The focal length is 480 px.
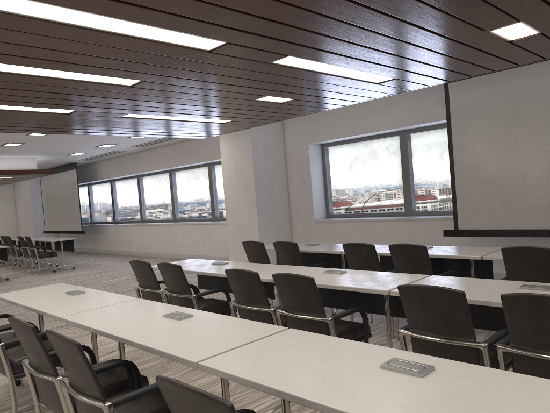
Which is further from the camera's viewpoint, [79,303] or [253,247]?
[253,247]

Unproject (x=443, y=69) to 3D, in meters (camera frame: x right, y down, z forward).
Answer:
(1.52, -1.24, 4.29)

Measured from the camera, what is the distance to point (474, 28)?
3.20m

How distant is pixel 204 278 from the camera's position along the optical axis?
5470 millimetres

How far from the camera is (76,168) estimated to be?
14.7 meters

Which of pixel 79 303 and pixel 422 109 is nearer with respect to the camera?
pixel 79 303

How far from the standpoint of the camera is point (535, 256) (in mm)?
3485

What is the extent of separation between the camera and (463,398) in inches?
58.8

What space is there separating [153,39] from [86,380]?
1.98 m

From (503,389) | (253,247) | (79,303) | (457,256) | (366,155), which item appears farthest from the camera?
(366,155)

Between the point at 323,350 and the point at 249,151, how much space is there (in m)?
6.90

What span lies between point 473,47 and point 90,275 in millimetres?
9338

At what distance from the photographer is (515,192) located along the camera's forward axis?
18.9 feet

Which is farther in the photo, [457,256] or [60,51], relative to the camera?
[457,256]

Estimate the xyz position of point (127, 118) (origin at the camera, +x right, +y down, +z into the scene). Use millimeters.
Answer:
(-1692, -1010, 5468)

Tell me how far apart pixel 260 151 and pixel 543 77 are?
4.76 m

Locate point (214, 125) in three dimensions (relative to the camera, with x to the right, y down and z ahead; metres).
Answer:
(-0.83, -1.11, 6.51)

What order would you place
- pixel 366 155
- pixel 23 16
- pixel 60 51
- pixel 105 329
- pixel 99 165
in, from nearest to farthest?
pixel 23 16
pixel 105 329
pixel 60 51
pixel 366 155
pixel 99 165

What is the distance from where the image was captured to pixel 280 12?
2626 millimetres

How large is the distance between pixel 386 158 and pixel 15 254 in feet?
32.6

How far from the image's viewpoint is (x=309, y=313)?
10.4ft

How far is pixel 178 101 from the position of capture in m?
4.78

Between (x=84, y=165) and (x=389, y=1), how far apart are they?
14.9 metres
